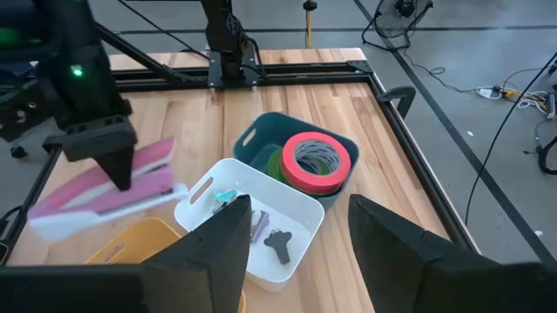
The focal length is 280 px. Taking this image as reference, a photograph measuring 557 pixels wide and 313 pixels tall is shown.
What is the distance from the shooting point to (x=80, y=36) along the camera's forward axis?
0.829 feet

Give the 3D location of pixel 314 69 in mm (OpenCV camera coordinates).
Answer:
(108, -250, 786)

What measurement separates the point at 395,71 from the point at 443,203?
217.2 cm

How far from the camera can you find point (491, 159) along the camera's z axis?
1.778m

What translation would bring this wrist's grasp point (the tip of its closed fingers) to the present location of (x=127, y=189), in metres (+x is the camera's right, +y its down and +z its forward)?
(-0.188, 0.018, 0.226)

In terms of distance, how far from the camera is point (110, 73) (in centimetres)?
28.5

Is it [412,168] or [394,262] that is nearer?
[394,262]

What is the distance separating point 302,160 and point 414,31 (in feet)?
9.859

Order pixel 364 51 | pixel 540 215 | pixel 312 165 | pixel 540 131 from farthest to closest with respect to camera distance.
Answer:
pixel 364 51 > pixel 540 131 > pixel 540 215 > pixel 312 165

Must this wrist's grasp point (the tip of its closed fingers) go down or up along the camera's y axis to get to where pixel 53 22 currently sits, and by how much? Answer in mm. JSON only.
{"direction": "up", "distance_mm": 135}

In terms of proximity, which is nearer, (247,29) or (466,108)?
(466,108)

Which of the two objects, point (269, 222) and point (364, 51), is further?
point (364, 51)

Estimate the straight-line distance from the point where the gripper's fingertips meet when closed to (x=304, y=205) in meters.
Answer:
0.343

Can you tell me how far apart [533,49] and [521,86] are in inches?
31.04

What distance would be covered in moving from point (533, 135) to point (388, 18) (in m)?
1.461

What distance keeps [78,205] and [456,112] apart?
237.5 cm

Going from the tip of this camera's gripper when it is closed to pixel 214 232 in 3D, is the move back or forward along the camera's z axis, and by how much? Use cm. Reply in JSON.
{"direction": "back", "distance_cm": 3.7}

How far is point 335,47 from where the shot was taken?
2627mm

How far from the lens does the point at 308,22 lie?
50.77 inches

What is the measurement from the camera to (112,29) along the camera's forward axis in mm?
2694

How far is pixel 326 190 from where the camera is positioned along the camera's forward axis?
0.463 meters

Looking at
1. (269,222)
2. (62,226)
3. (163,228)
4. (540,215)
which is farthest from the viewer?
(540,215)

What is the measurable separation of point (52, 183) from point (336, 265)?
54.0 centimetres

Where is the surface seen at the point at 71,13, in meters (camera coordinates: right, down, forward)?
(-0.178, -0.127, 0.243)

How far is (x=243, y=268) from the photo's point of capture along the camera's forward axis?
8.8 centimetres

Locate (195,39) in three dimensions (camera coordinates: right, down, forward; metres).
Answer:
(-0.756, -1.117, 2.630)

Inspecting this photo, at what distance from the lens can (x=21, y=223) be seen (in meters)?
0.472
